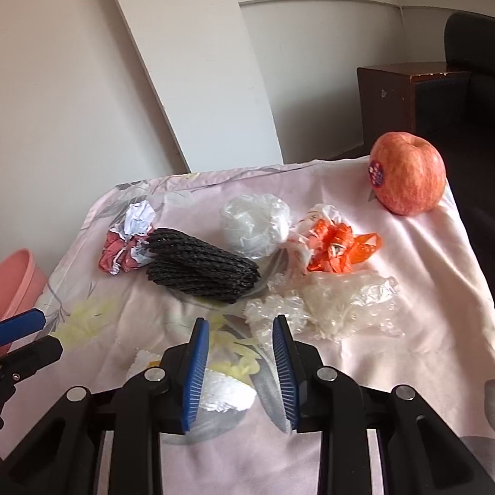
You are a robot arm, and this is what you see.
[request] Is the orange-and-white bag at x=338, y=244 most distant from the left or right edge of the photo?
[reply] Left.
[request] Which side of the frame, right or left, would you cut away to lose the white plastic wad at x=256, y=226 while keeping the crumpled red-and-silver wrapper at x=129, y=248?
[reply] Right.
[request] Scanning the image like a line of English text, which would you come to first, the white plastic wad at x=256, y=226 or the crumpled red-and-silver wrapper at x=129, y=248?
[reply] The crumpled red-and-silver wrapper.
